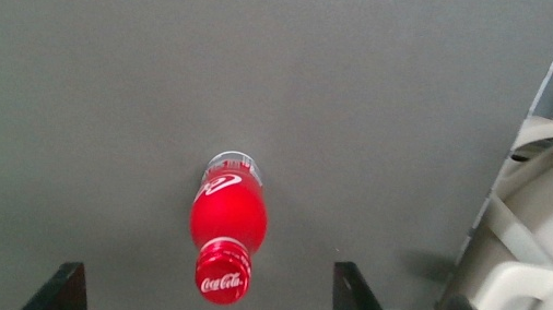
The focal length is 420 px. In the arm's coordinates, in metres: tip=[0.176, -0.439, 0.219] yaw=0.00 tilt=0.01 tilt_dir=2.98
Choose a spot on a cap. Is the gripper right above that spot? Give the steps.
Cap: pixel (222, 271)
Spot straight below the gripper: (218, 181)
Offset right in the picture ≈ 0.004 m
Offset up in the picture ≈ -0.022 m
Picture right, in the arm's axes = (cos(yaw), sin(yaw)) = (cos(0.00), sin(0.00)) = (1.000, 0.000)
Picture up, in the arm's axes = (-sin(yaw), cos(yaw)) = (0.000, 1.000)
Move = offset right × picture right + offset up × picture up = 0.004 × (1.000, 0.000) + (-0.022) × (0.000, 1.000) = (0.004, -0.022) m
Goal = tip + move = (0.176, -0.439) + (0.004, -0.022) = (0.180, -0.461) m
Distance to move = √(0.004² + (-0.022)²) = 0.022 m
Lined up (within 0.02 m)? 0.022 ≥ 0.02, so no
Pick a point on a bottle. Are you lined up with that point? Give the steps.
Bottle: pixel (230, 216)
Spot straight below the gripper: (218, 181)
Offset right in the picture ≈ 0.008 m
Offset up in the picture ≈ -0.012 m
Picture right, in the arm's axes = (cos(yaw), sin(yaw)) = (cos(0.00), sin(0.00)) = (1.000, 0.000)
Picture up, in the arm's axes = (-sin(yaw), cos(yaw)) = (0.000, 1.000)
Move = offset right × picture right + offset up × picture up = 0.008 × (1.000, 0.000) + (-0.012) × (0.000, 1.000) = (0.008, -0.012) m
Goal = tip + move = (0.176, -0.439) + (0.008, -0.012) = (0.184, -0.451) m
Distance to move = √(0.008² + (-0.012)²) = 0.014 m
Lined up (within 0.02 m)? 0.014 < 0.02, so yes
